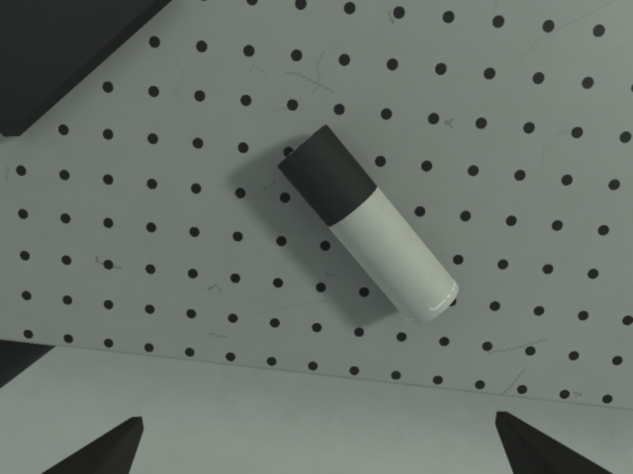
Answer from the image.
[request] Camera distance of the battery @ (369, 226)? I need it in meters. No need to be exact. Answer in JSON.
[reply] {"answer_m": 0.15}
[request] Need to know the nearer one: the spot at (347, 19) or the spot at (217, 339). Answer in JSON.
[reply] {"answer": "spot at (347, 19)"}
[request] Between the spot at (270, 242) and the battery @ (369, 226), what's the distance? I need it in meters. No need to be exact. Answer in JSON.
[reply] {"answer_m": 0.04}
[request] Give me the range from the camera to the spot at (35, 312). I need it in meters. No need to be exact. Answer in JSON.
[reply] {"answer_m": 0.18}
